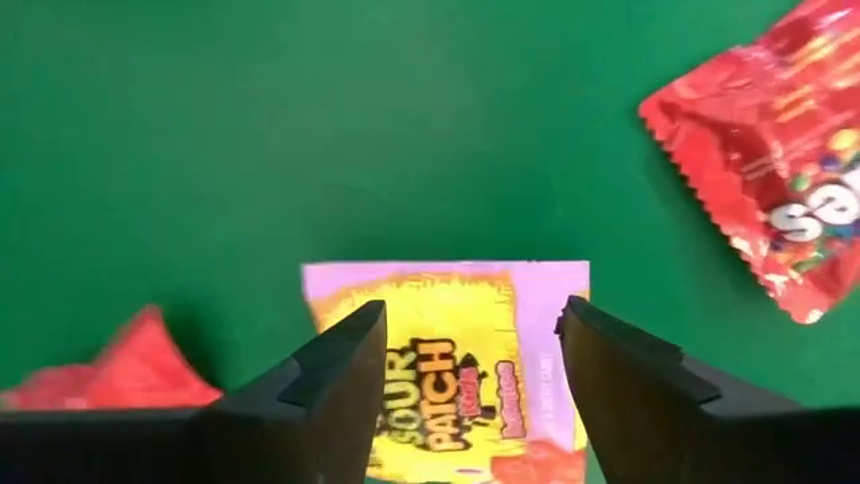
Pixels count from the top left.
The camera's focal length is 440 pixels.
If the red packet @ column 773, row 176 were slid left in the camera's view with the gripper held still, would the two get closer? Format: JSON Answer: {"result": "yes"}
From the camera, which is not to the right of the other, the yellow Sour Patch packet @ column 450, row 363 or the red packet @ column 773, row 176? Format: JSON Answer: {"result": "the yellow Sour Patch packet"}
